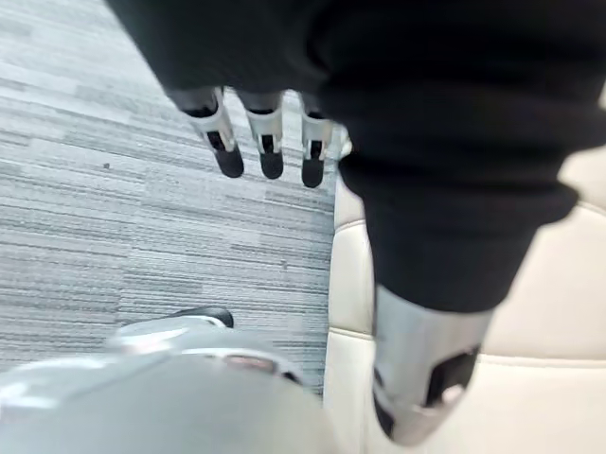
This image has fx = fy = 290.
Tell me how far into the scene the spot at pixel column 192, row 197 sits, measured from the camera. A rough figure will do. The depth is 56 centimetres.
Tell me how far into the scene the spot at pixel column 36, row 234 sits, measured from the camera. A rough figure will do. The depth is 47 centimetres.
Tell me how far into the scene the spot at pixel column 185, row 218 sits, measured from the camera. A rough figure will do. The depth is 54 centimetres.
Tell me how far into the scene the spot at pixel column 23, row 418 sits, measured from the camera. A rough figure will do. The depth is 7 centimetres.
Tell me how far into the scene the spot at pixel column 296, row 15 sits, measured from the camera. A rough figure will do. The depth is 4 centimetres.
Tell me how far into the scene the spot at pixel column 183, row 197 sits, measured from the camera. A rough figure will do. The depth is 55 centimetres.
